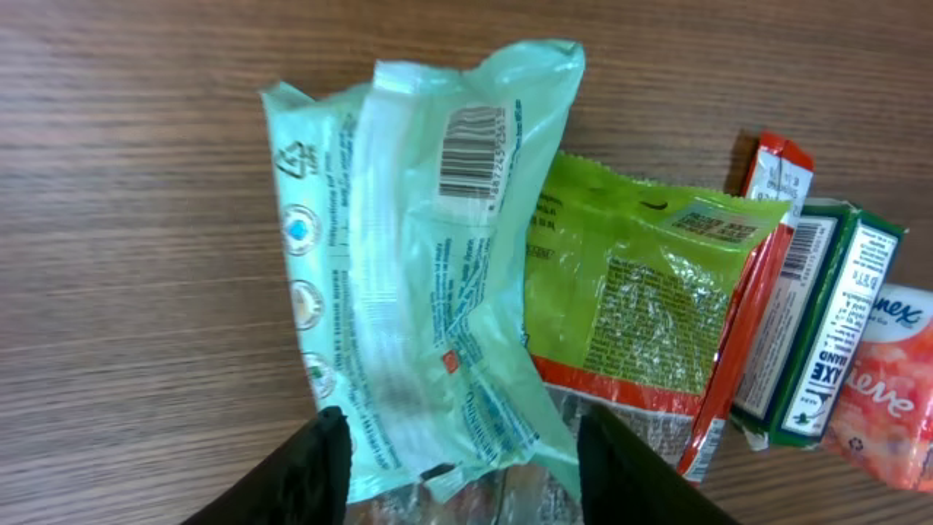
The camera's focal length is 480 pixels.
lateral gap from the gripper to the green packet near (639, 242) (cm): 6 to the right
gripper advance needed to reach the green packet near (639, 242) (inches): 3
